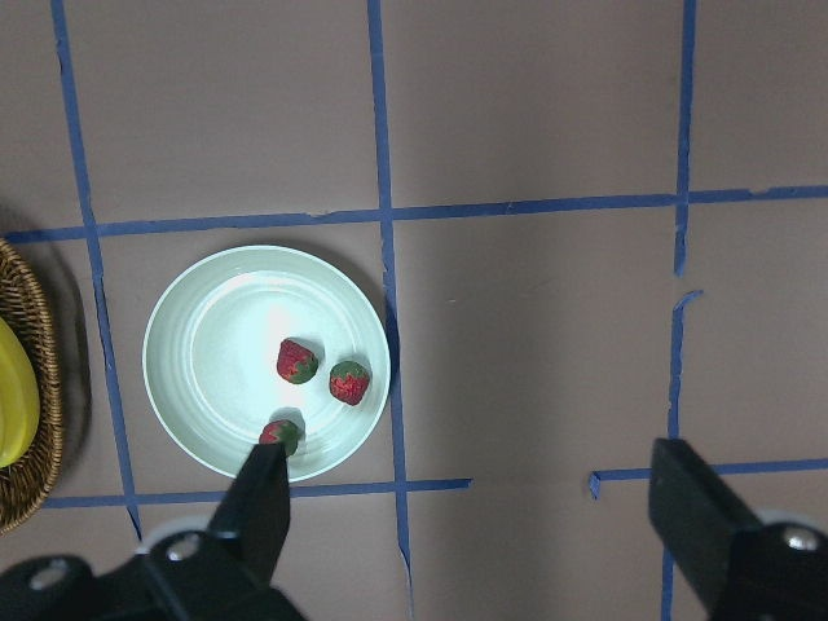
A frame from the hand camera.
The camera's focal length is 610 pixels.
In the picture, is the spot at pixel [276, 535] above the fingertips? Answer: no
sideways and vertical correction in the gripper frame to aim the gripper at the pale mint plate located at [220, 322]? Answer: left: 18.6 centimetres and down: 4.3 centimetres
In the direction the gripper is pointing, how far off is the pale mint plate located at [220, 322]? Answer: 33.0 centimetres
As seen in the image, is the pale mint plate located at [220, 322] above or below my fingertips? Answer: above
